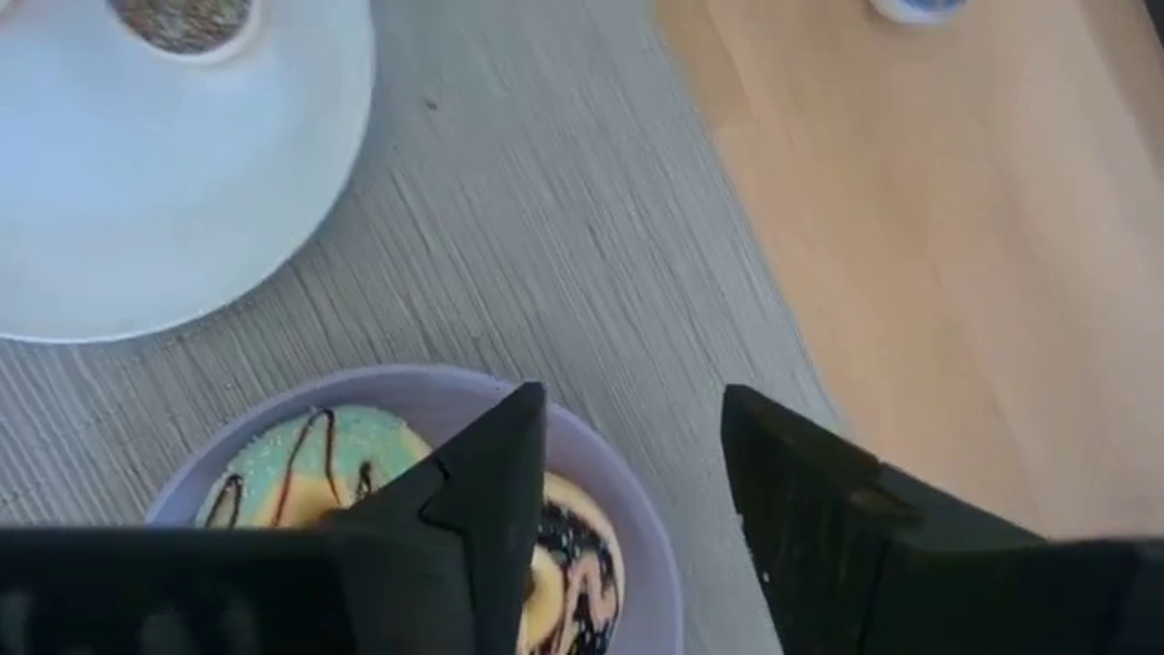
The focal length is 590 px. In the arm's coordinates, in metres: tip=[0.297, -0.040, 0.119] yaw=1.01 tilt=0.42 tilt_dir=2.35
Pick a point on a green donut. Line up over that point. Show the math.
Green donut: at (311, 468)
Going straight down, the gripper lands at: (579, 390)
Gap right in the picture ≈ -0.088 m
Gap up in the picture ≈ -0.022 m
Picture right, in the arm's axes = (cos(yaw), sin(yaw)) = (cos(1.01), sin(1.01)) = (0.532, 0.847)
Picture up, in the arm's axes = (-sin(yaw), cos(yaw)) = (-0.847, 0.532)
Move = gap right × picture right + gap up × picture up = -0.088 × (0.532, 0.847) + (-0.022) × (-0.847, 0.532) = (-0.028, -0.086) m
New position = tip + move = (0.297, -0.040) + (-0.028, -0.086) = (0.269, -0.126) m
Length of the move = √((-0.028)² + (-0.086)²) = 0.090 m
Already lined up (within 0.02 m)? 0.090 ≥ 0.02, so no
